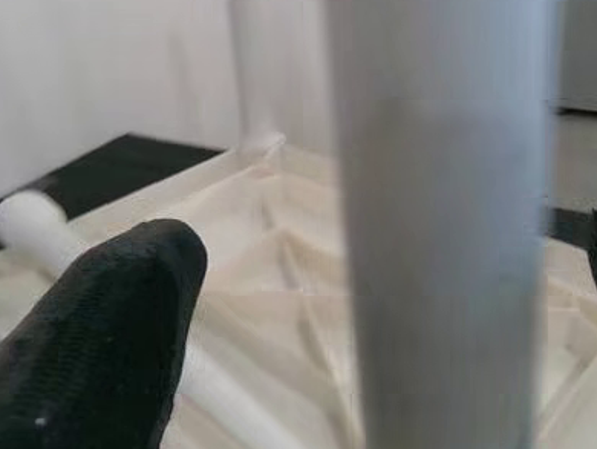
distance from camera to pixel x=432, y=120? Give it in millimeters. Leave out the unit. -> 69
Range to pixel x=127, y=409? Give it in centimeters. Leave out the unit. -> 7.3
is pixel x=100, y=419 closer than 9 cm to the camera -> yes
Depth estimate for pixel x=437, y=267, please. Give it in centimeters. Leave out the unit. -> 7.7
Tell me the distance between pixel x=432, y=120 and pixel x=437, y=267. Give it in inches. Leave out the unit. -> 0.8
